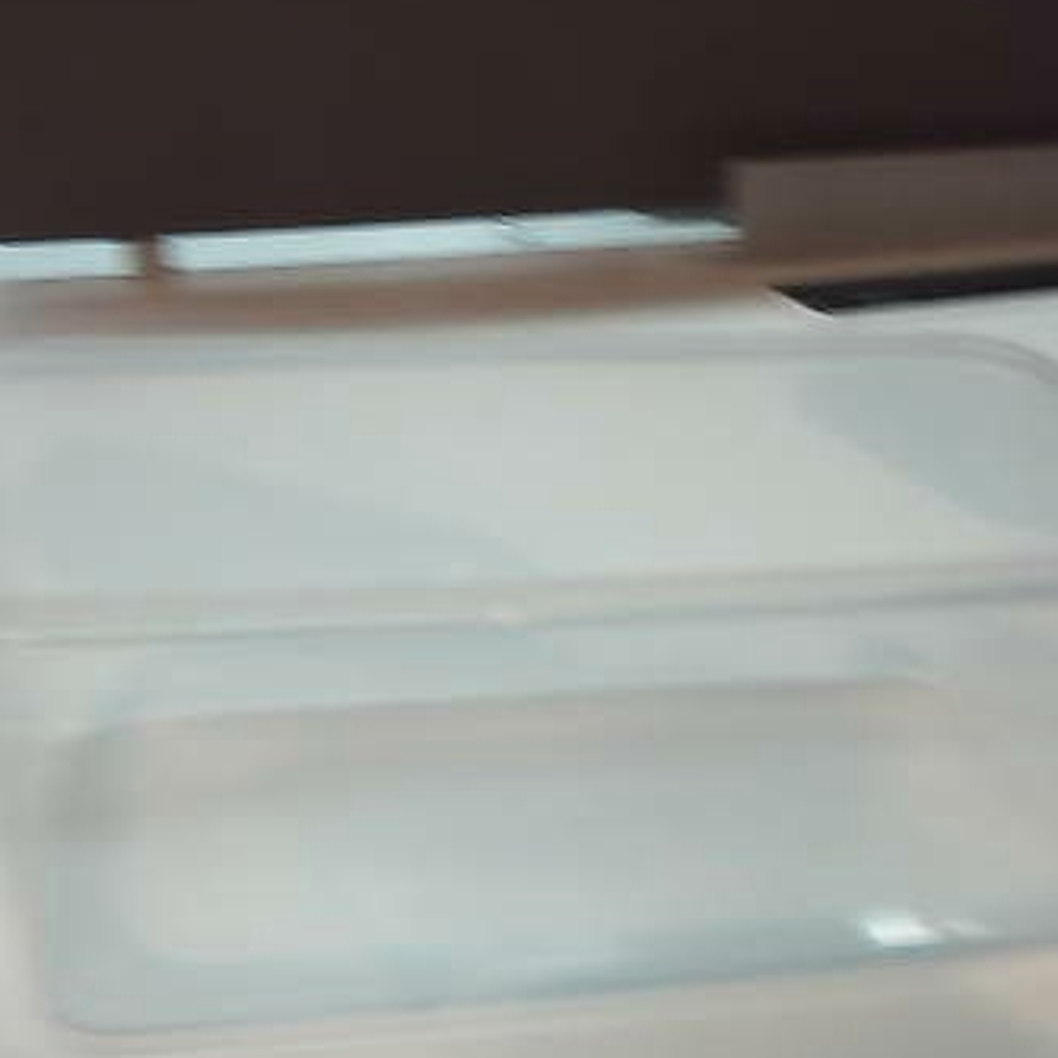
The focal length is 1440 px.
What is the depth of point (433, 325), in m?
0.697
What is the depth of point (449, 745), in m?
0.402
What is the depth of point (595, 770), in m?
0.397
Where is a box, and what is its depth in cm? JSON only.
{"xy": [567, 675], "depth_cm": 43.6}
